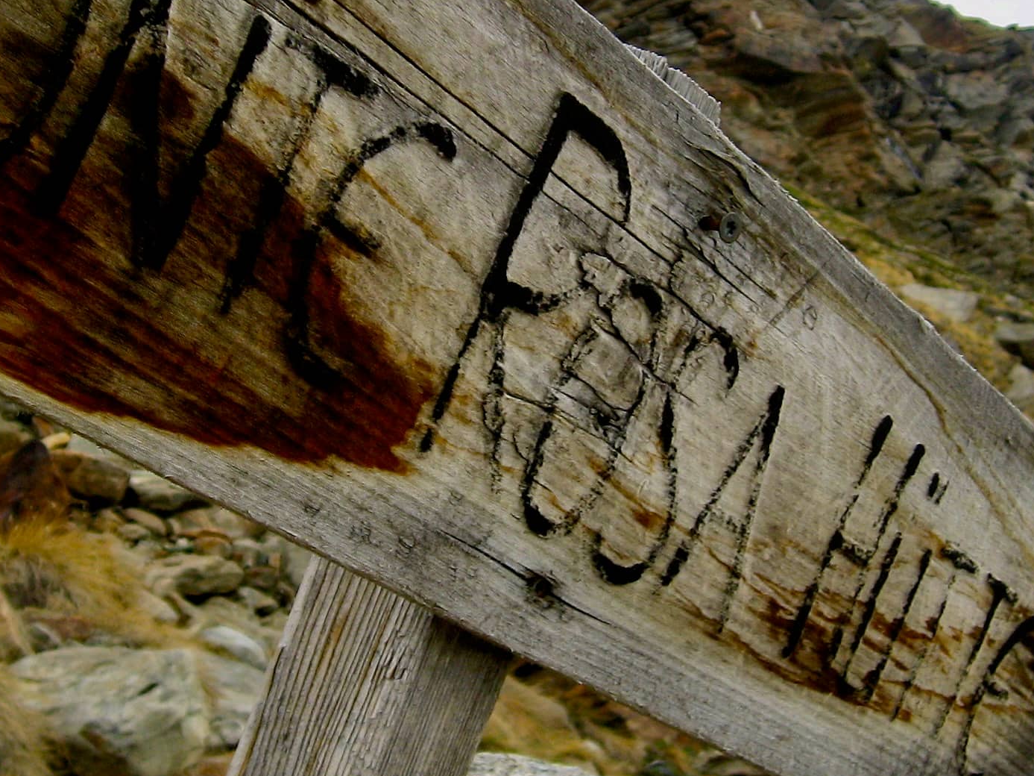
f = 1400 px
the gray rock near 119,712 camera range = 2.60 m
